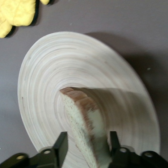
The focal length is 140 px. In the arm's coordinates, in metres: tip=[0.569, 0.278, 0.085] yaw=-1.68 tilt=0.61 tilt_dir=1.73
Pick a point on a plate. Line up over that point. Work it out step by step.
Plate: pixel (71, 61)
Where the gripper would land: (88, 138)
Gap right in the picture ≈ -0.079 m
Gap up in the picture ≈ 0.081 m
Picture right, in the arm's axes = (cos(yaw), sin(yaw)) = (cos(-1.68), sin(-1.68)) = (-0.109, -0.994)
Picture up, in the arm's axes = (-sin(yaw), cos(yaw)) = (0.994, -0.109)
Move = gap right × picture right + gap up × picture up = -0.079 × (-0.109, -0.994) + 0.081 × (0.994, -0.109) = (0.089, 0.070) m
Target = tip + move = (0.569, 0.278) + (0.089, 0.070) = (0.658, 0.348) m
Distance to move = √(0.089² + 0.070²) = 0.113 m
Lined up before moving (within 0.02 m)? 0.113 ≥ 0.02, so no
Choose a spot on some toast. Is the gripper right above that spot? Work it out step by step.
Toast: pixel (84, 119)
Where the gripper would land: (88, 138)
Gap right in the picture ≈ 0.003 m
Gap up in the picture ≈ 0.028 m
Picture right, in the arm's axes = (cos(yaw), sin(yaw)) = (cos(-1.68), sin(-1.68)) = (-0.109, -0.994)
Picture up, in the arm's axes = (-sin(yaw), cos(yaw)) = (0.994, -0.109)
Move = gap right × picture right + gap up × picture up = 0.003 × (-0.109, -0.994) + 0.028 × (0.994, -0.109) = (0.028, -0.006) m
Target = tip + move = (0.569, 0.278) + (0.028, -0.006) = (0.597, 0.272) m
Distance to move = √(0.028² + (-0.006)²) = 0.029 m
Lined up (within 0.02 m)? 0.029 ≥ 0.02, so no
